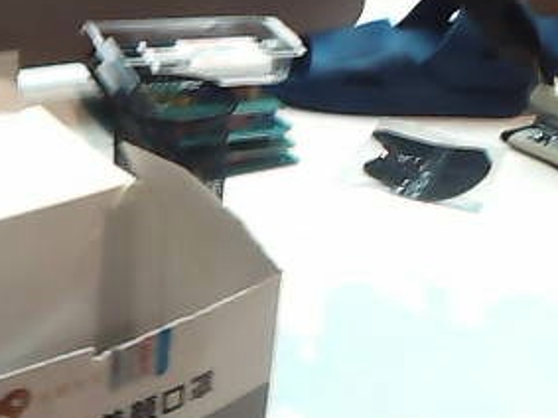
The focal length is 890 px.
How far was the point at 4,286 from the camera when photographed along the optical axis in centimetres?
32.8

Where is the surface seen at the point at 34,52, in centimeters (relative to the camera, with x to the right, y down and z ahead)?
(-22.5, -14.4, 80.9)

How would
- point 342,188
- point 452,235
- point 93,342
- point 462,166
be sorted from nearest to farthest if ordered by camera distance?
point 93,342
point 452,235
point 342,188
point 462,166

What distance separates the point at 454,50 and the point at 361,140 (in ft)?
0.425

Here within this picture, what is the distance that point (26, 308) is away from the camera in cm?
33.9

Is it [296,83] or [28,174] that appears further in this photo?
[296,83]

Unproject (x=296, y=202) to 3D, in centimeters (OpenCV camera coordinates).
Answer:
(1.4, -0.5, 68.5)

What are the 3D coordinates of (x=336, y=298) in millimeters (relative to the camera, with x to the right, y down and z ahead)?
(36, 57, 578)

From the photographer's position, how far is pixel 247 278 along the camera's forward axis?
308 mm

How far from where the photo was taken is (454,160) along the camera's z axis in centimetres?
77.2

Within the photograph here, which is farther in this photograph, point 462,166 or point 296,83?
point 296,83

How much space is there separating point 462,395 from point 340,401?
2.76 inches

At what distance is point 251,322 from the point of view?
0.975 ft

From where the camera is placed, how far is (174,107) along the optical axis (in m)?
0.707

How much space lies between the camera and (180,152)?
595 mm

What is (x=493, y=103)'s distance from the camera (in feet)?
2.826

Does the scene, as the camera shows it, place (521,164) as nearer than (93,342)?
No

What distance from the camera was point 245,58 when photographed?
29.63 inches

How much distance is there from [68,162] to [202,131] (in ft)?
0.824

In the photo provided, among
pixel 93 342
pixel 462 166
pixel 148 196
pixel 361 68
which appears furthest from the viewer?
pixel 361 68

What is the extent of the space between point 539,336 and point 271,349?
0.984ft

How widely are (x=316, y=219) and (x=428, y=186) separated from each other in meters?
0.115

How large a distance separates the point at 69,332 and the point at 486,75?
585 mm
